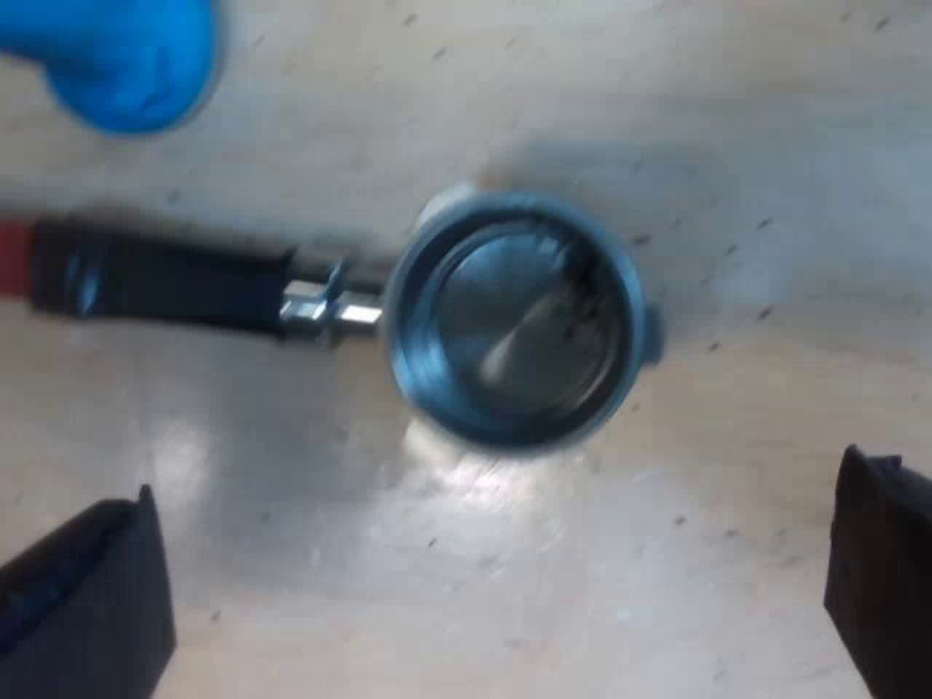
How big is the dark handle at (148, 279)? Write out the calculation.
Actual size ≈ 6.5 cm
Edge pixels: (30, 263), (281, 298)
Size in the image = √((281 − 30)² + (298 − 263)²) = 253 px
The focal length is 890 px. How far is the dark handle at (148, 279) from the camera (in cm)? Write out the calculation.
Distance from the camera = focal length × actual size / size in the image = 890 × 6.5 / 253 = 22.9 cm
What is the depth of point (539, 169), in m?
0.230
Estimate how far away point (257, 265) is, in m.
0.230
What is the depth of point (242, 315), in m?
0.228
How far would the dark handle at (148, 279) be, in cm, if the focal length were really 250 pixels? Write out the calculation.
Distance from the camera = focal length × actual size / size in the image = 250 × 6.5 / 253 = 6.4 cm
